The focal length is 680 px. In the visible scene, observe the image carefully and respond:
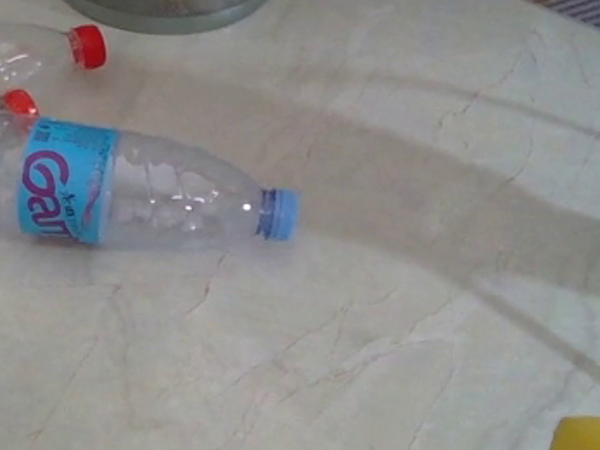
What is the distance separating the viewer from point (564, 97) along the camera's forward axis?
586 millimetres

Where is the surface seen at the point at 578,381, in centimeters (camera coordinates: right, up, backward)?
(15.9, -9.0, -42.1)

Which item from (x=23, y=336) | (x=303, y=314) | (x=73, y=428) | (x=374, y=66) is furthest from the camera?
(x=374, y=66)

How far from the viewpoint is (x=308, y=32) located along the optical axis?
0.59 m

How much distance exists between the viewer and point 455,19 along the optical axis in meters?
0.63

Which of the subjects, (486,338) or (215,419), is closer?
(215,419)

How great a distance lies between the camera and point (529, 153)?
1.761 ft

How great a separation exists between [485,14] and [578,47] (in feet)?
0.28

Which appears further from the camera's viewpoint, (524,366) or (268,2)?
(268,2)

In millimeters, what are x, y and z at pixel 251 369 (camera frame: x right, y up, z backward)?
(-28, -81, -386)

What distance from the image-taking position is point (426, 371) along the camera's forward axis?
16.01 inches

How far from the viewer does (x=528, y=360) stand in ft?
1.39

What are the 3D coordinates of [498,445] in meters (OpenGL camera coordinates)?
(0.105, -0.118, -0.388)

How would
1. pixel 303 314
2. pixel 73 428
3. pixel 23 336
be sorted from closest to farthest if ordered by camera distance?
pixel 73 428 → pixel 23 336 → pixel 303 314

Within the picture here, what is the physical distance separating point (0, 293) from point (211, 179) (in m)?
0.14

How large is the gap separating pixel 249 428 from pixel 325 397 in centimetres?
4.7

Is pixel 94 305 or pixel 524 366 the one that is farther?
pixel 524 366

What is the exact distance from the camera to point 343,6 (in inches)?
24.42

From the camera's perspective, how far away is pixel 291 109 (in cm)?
52.4

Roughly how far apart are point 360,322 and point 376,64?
0.25 m

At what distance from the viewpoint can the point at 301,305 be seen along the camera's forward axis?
41.8cm

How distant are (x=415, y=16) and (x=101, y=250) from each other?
0.37 meters

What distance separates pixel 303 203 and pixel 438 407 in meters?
0.16
